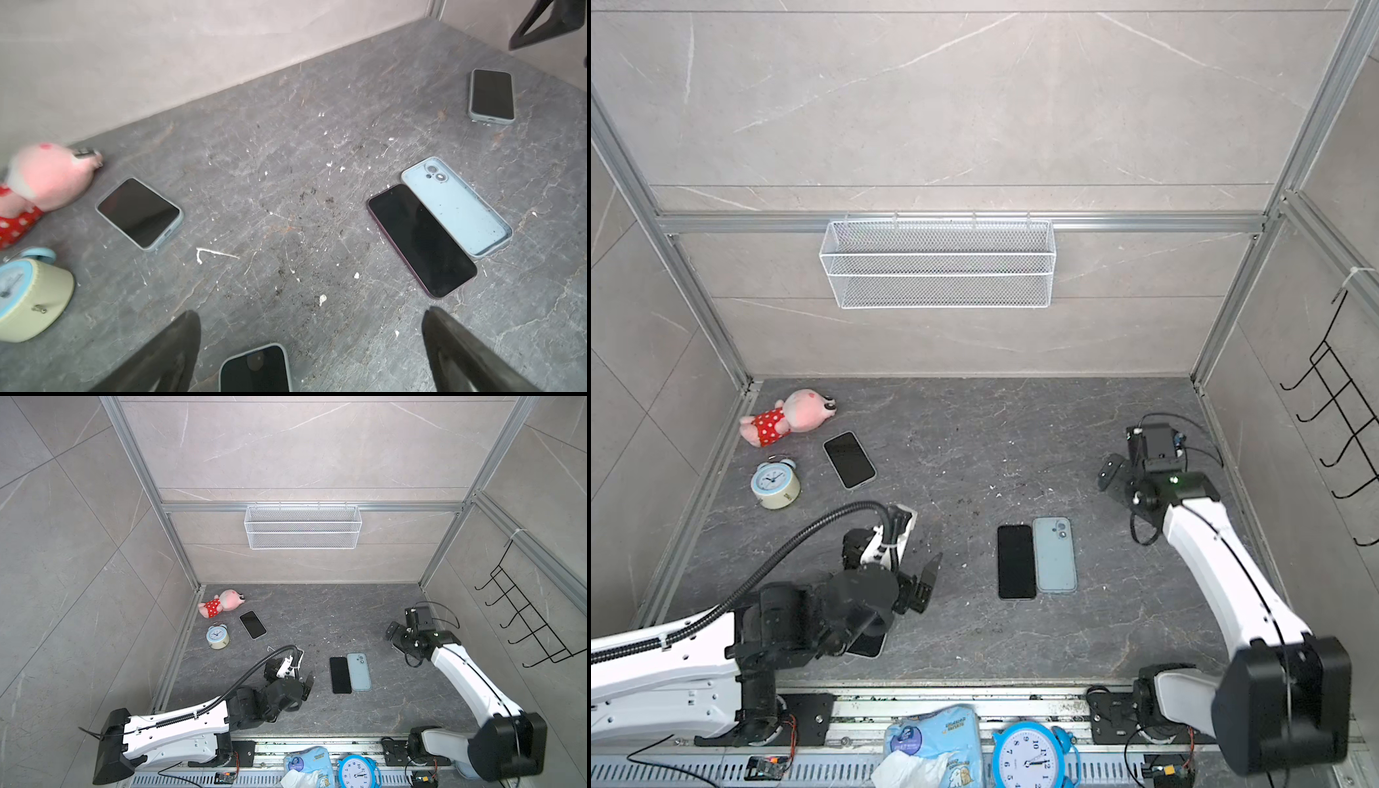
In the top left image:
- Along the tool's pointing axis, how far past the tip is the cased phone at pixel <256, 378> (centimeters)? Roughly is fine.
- 7 cm
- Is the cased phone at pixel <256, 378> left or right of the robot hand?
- left
